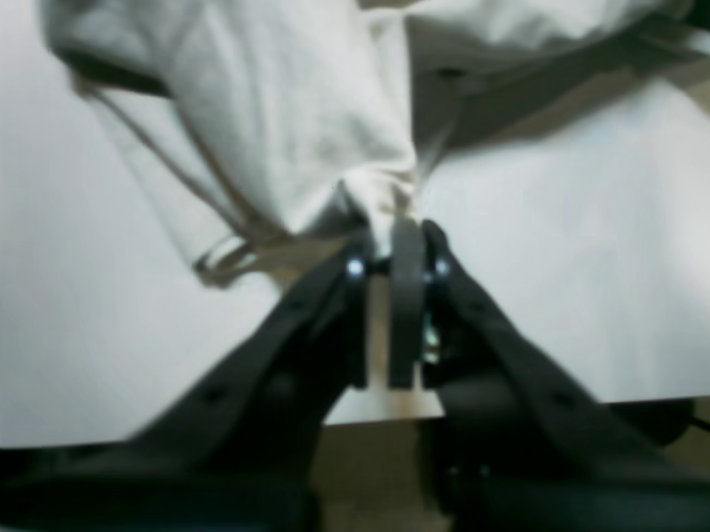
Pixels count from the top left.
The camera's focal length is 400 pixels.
If I drew a straight line from the surface at x=231, y=397 to the table seen at x=647, y=259, how long would it be?
A. 11.7 centimeters
B. 21.3 centimeters
=> B.
What's the distance from my viewpoint to the table seen at x=647, y=259?
A. 37.0 centimeters
B. 19.2 centimeters
=> B.
Please tell me the depth of the surface at x=231, y=397 as seen from the camera.
A. 1.6 centimeters
B. 6.4 centimeters
C. 12.6 centimeters
D. 3.2 centimeters
=> B.
Going by depth from the camera, is the surface at x=565, y=386 the nearer one relative to the surface at x=527, y=260?
A. No
B. Yes
=> B.
